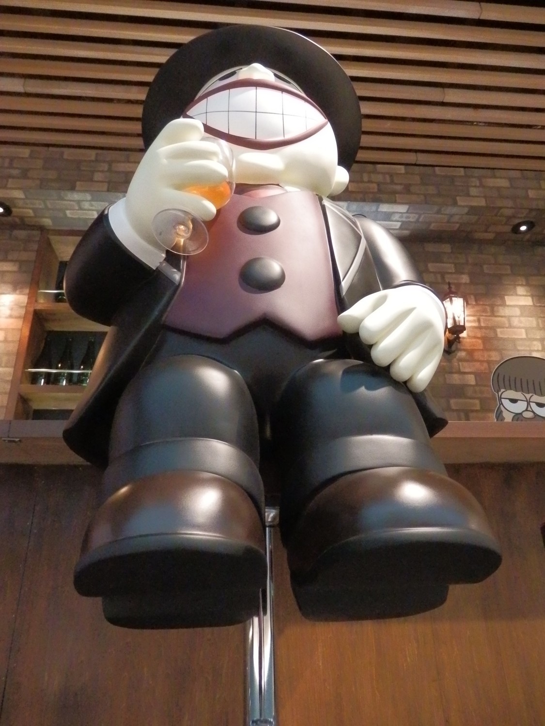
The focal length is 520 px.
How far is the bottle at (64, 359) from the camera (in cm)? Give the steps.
Endpoints: (70, 337), (60, 385)
Physical size: about 23.9 cm
Apparent size = sqrt((70 - 60)^2 + (385 - 337)^2) = 49 px
Distance = focal length * physical size / apparent size = 520 * 23.9 / 49 = 253.6 cm
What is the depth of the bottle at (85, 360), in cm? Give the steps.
Endpoints: (94, 339), (78, 384)
Physical size: about 23.5 cm
Apparent size = sqrt((94 - 78)^2 + (384 - 339)^2) = 48 px
Distance = focal length * physical size / apparent size = 520 * 23.5 / 48 = 254.6 cm
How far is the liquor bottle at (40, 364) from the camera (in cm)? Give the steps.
Endpoints: (47, 334), (38, 385)
Physical size: about 25.2 cm
Apparent size = sqrt((47 - 38)^2 + (385 - 334)^2) = 52 px
Distance = focal length * physical size / apparent size = 520 * 25.2 / 52 = 252.0 cm
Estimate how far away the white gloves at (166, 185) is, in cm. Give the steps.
Endpoints: (214, 143), (133, 255)
Physical size: about 20.3 cm
Apparent size = sqrt((214 - 133)^2 + (255 - 143)^2) = 138 px
Distance = focal length * physical size / apparent size = 520 * 20.3 / 138 = 76.5 cm
